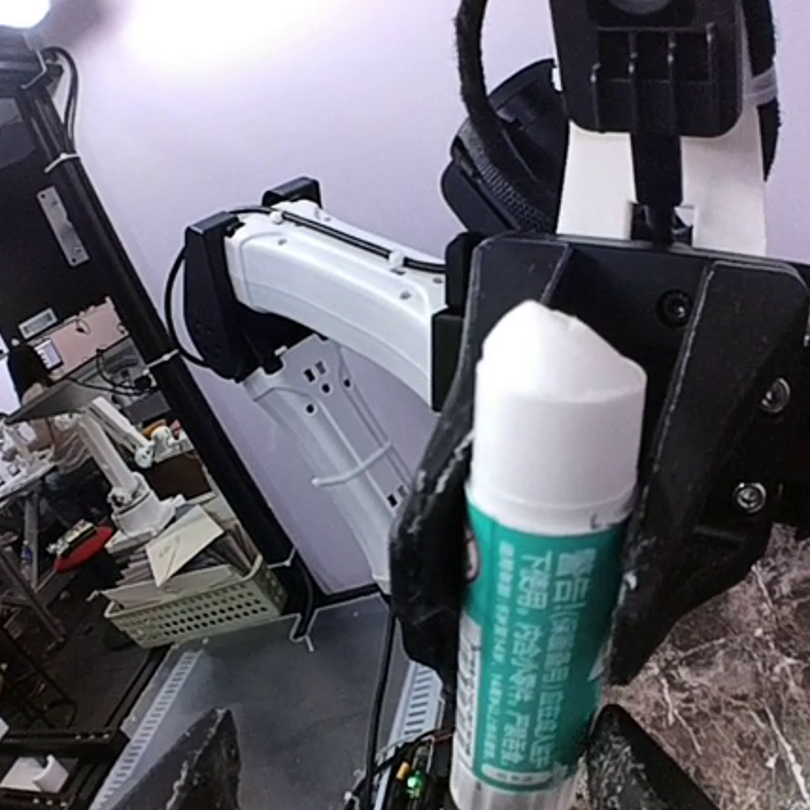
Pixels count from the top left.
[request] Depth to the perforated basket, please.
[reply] Close to 78.7 cm.
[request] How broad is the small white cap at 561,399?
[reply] About 2.0 cm, judging by the image.
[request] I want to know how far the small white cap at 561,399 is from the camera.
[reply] About 7.0 cm from the camera.
